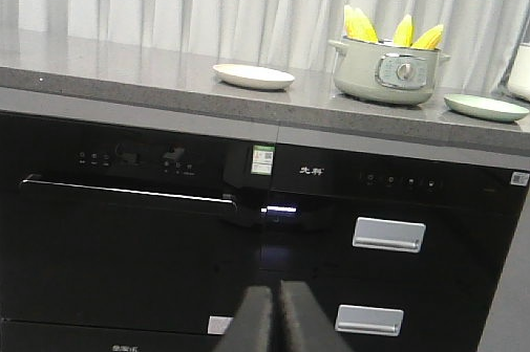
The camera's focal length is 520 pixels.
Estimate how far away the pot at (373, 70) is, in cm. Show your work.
Physical span ≈ 23.2 cm
Endpoints: (336, 65), (434, 79)
Span in the image = sqrt((434 - 336)^2 + (79 - 65)^2) = 99 px
Distance from the camera = focal length * physical span / span in the image = 520 * 23.2 / 99 = 121.9 cm
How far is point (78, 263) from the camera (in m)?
1.190
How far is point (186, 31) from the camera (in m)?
1.680
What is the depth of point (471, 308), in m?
1.315
